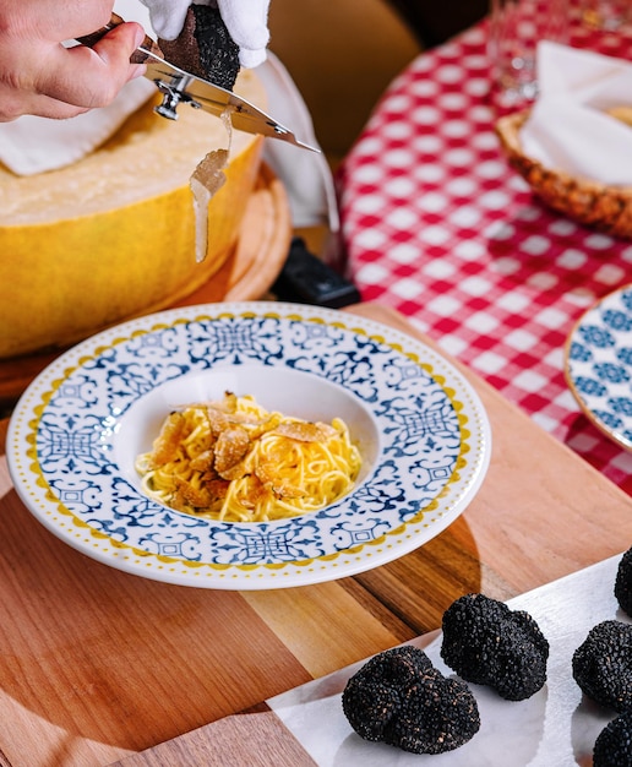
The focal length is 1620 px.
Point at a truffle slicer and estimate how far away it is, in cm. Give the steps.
Location: (197, 92)
Edge pixels: (85, 36), (317, 151)
Apparent span = √((317 - 85)² + (151 - 36)²) = 259 px
Physical span ≈ 14.3 cm
Distance from the camera = focal length · physical span / apparent span = 1620 · 14.3 / 259 = 89.4 cm
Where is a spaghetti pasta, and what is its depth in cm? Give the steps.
Location: (246, 461)
Edge pixels: (136, 461), (359, 463)
Apparent span = √((359 - 136)² + (463 - 461)²) = 223 px
Physical span ≈ 13.4 cm
Distance from the camera = focal length · physical span / apparent span = 1620 · 13.4 / 223 = 97.3 cm
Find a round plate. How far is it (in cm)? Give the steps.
Location: (279, 376)
Edge pixels: (7, 446), (489, 439)
Apparent span = √((489 - 7)² + (446 - 439)²) = 482 px
Physical span ≈ 28.8 cm
Distance from the camera = focal length · physical span / apparent span = 1620 · 28.8 / 482 = 96.8 cm
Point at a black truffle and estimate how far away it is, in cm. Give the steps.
Location: (409, 703)
Edge pixels: (347, 683), (479, 727)
Apparent span = √((479 - 347)² + (727 - 683)²) = 139 px
Physical span ≈ 6.9 cm
Distance from the camera = focal length · physical span / apparent span = 1620 · 6.9 / 139 = 80.4 cm
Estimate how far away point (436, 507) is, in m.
0.896
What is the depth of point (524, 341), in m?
1.178
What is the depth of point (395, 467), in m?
0.944
